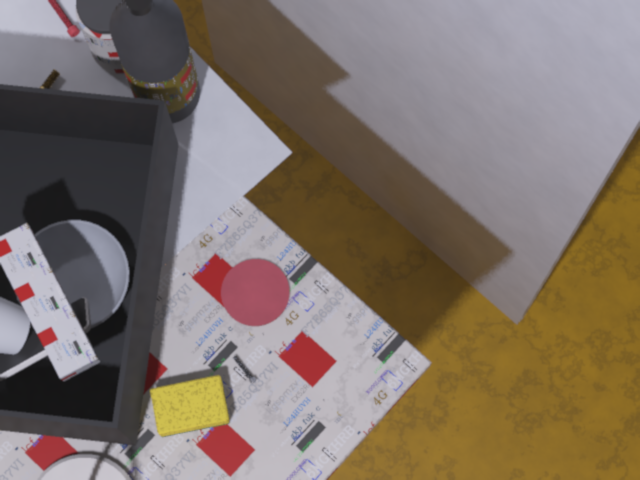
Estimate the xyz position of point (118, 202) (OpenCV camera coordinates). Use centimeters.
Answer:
(-26.3, -4.9, 197.0)

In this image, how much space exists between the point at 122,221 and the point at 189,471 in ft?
1.10

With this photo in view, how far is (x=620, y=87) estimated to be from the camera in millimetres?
1664

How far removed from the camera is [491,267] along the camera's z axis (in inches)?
104.37

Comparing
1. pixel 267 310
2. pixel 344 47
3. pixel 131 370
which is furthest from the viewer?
pixel 344 47

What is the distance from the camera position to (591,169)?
192.4 centimetres

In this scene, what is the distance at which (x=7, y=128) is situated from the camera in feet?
6.52

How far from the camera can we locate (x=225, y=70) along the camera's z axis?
2.96 meters

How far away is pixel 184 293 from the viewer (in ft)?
6.38

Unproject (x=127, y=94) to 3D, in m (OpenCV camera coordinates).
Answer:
(-0.257, -0.194, 2.011)

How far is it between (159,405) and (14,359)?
0.612 ft

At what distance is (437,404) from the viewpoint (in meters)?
2.80

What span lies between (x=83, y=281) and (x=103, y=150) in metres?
0.18

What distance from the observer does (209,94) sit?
79.12 inches

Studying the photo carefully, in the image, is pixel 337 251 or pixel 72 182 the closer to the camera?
pixel 72 182

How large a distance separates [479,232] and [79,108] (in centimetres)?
88.3

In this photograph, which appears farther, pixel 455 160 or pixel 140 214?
pixel 455 160
